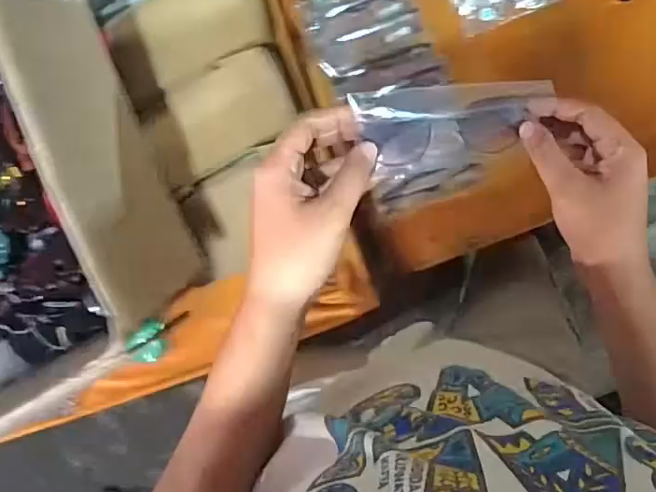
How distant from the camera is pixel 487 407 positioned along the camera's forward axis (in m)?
0.323

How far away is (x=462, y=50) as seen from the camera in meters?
0.686

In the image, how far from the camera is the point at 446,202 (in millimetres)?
720

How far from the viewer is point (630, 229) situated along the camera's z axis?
0.351 meters

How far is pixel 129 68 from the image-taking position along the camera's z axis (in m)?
0.680

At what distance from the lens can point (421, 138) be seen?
41.9 centimetres

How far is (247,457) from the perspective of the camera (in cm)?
38.2

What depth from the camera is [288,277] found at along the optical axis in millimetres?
373
